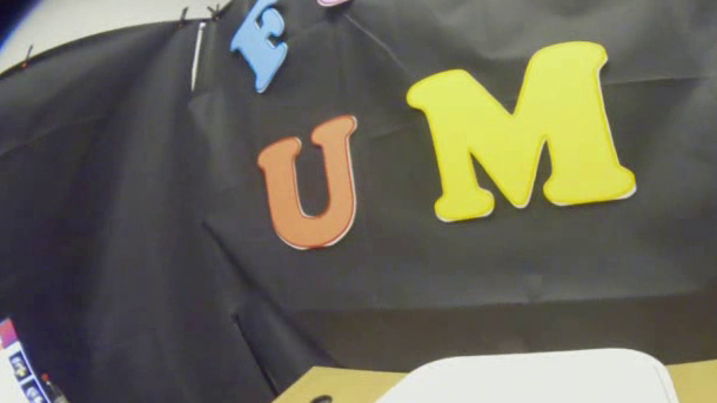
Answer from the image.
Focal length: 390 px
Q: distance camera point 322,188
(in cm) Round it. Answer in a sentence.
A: It's about 85cm away.
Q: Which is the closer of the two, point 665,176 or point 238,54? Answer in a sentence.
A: Point 665,176 is nearer the lens.
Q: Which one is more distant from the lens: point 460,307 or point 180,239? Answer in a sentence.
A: Point 180,239 sits farther back.
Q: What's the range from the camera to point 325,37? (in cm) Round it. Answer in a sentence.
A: I'd say 82cm.
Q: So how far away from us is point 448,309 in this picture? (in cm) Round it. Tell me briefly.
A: 68cm from the camera.
